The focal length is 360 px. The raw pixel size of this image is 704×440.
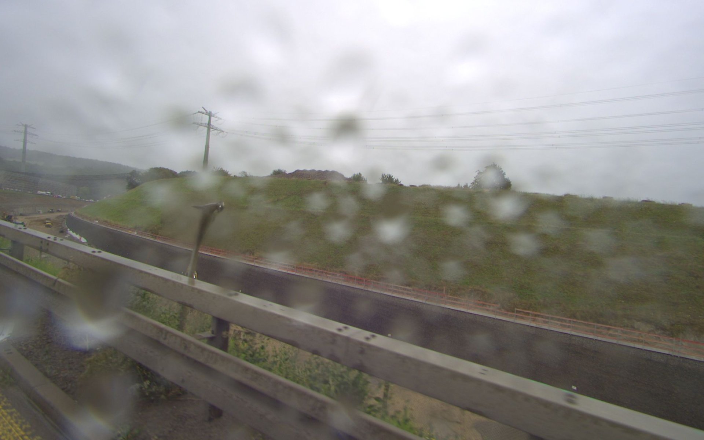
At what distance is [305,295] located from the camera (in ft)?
175

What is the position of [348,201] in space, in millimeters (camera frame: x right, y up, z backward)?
(-1153, 6130, -79828)

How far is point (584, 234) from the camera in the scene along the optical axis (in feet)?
155

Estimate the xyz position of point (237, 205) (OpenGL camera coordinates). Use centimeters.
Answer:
(-106, 22, -330)

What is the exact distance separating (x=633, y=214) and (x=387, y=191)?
139ft

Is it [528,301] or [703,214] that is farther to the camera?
[703,214]

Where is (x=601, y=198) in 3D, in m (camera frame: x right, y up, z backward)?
(38.14, 4.60, -55.60)

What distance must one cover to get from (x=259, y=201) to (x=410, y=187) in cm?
7431

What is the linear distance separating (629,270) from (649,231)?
36.5ft

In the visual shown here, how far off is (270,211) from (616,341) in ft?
128

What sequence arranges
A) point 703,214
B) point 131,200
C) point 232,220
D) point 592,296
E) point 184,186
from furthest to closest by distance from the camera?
point 703,214
point 592,296
point 232,220
point 184,186
point 131,200

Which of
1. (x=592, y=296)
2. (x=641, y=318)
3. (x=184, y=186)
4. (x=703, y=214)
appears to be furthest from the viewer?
(x=703, y=214)

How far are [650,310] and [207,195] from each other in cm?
4456

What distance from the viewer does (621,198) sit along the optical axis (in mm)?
54984

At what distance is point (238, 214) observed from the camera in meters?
3.27

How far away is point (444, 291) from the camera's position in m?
41.3

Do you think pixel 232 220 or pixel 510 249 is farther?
pixel 510 249

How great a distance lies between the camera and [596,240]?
45527 mm

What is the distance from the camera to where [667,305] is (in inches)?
1390

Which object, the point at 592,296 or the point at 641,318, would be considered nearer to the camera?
the point at 641,318

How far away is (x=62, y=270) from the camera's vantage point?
6556 mm

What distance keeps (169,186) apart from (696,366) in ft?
135

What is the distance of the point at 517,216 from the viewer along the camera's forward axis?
189 ft
